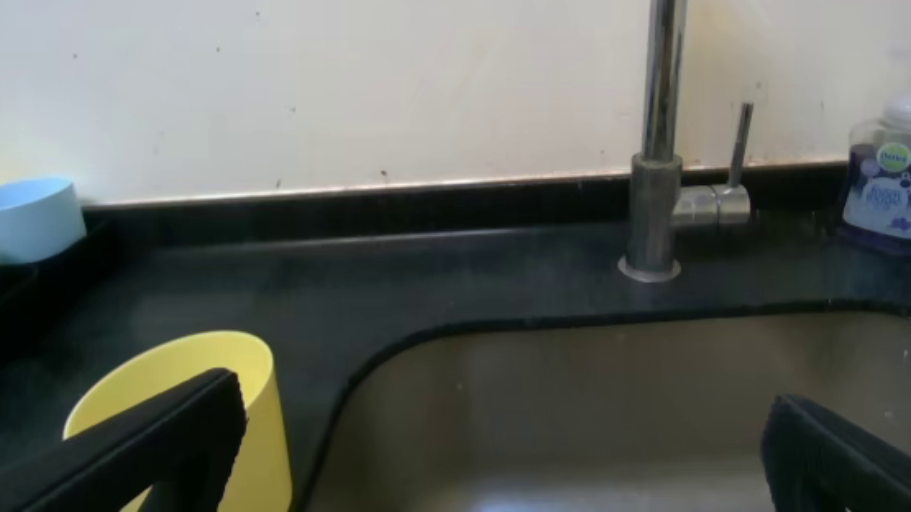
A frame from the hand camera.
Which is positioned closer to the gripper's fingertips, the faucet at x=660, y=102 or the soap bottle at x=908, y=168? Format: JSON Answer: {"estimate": "faucet"}
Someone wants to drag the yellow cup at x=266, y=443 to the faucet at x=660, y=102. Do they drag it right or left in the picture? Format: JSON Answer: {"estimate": "right"}
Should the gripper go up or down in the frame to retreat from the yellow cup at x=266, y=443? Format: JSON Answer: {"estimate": "up"}
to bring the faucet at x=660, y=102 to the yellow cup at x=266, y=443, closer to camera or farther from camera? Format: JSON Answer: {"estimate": "closer"}
